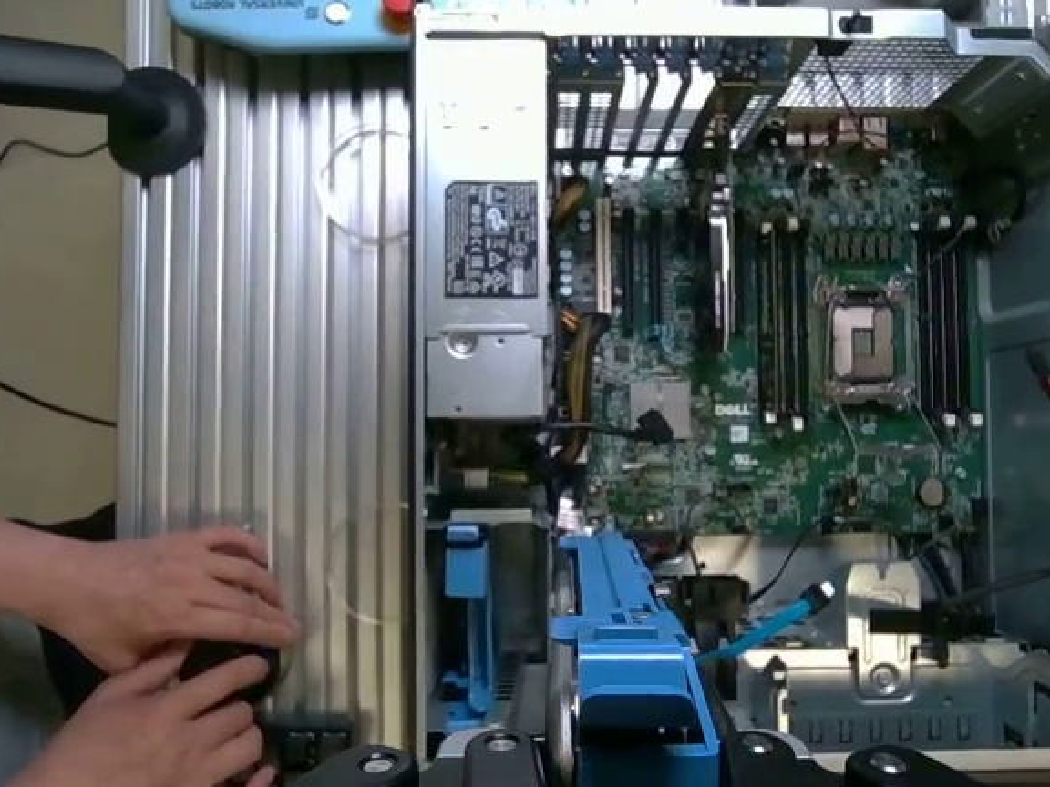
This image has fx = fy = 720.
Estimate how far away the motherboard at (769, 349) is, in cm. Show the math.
True size: about 29.1 cm
Edge pixels: (765, 149), (774, 533)
Size in pixels = sqrt((774 - 765)^2 + (533 - 149)^2) = 384 px
Distance = focal length * true size / size in pixels = 720 * 29.1 / 384 = 54.6 cm
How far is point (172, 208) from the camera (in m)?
0.557
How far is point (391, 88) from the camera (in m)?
0.563
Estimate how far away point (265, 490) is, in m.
0.551
